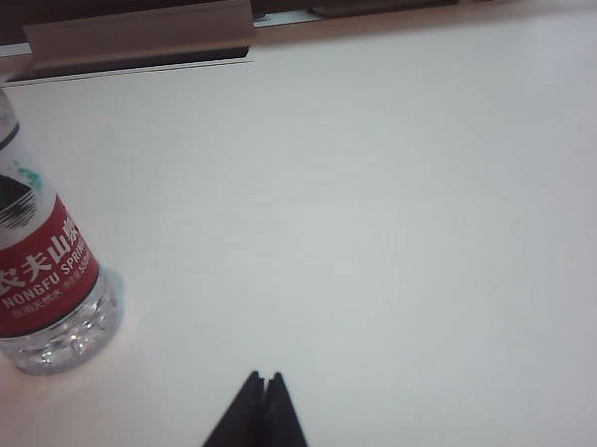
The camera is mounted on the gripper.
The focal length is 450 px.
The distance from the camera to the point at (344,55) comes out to fifty-seven centimetres.
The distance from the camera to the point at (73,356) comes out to twenty-four centimetres.
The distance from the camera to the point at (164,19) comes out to sixty-seven centimetres.
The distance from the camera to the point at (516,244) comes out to twenty-seven centimetres.
